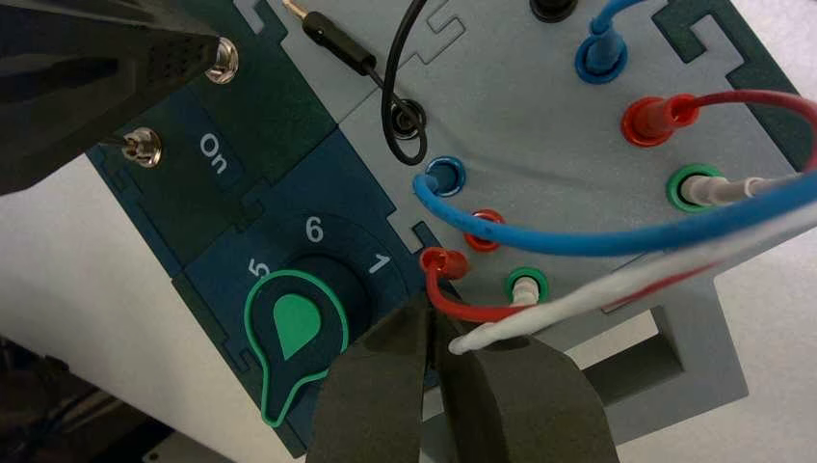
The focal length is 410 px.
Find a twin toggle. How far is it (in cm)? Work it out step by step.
Position in the image: (145, 146)
Edge pixels: (126, 158), (141, 127)
Size in the image = √((141 − 126)² + (158 − 127)²) = 34 px
Physical size ≈ 1.5 cm
Distance = focal length × physical size / size in the image = 410 × 1.5 / 34 = 18.1 cm
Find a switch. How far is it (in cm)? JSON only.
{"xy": [224, 60], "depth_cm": 16.0}
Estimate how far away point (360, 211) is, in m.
0.158
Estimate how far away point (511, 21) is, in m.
0.128
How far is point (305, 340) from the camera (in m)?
0.151
